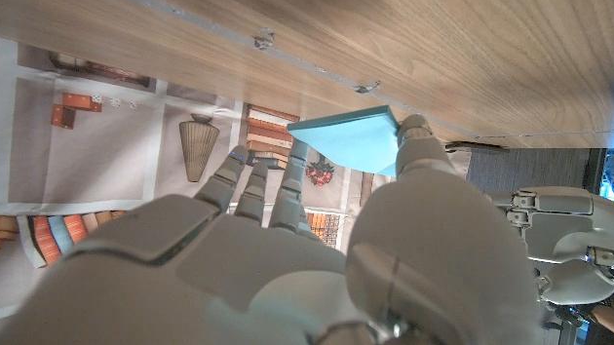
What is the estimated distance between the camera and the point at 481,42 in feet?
0.641

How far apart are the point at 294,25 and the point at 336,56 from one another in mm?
63

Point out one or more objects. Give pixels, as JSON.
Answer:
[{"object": "note", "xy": [351, 137]}]

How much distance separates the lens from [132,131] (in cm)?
41.8

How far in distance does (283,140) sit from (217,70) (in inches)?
9.93

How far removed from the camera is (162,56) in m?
0.312

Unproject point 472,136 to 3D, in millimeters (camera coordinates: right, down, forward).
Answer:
(444, -88, 576)

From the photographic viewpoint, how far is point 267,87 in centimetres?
38.3

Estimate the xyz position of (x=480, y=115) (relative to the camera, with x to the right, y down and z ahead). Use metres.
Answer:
(0.321, -0.097, 0.396)

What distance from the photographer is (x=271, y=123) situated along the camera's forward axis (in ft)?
1.813

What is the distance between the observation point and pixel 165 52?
0.297 metres

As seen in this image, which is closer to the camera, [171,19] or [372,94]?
[171,19]

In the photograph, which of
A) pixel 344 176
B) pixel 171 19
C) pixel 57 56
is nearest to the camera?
pixel 171 19

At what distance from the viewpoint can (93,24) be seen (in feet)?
0.829

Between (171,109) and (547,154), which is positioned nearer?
(171,109)

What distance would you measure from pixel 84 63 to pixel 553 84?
685mm

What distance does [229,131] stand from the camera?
1.656ft

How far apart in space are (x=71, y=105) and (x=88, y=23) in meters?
0.205
